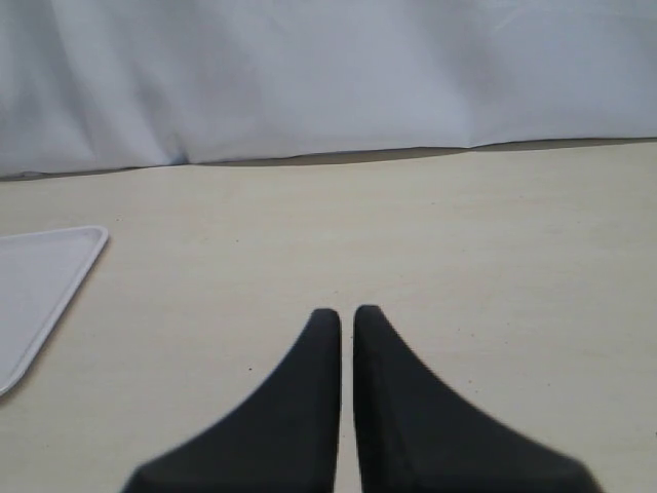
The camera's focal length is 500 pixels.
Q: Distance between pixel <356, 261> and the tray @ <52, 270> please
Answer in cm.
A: ~29 cm
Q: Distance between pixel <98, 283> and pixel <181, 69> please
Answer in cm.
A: ~29 cm
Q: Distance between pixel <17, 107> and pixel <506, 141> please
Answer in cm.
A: ~62 cm
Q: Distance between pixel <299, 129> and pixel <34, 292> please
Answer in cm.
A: ~34 cm
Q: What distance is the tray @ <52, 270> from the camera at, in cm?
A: ~49 cm
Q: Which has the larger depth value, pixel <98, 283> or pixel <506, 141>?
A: pixel <506, 141>
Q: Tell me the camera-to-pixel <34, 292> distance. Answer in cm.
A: ~46 cm
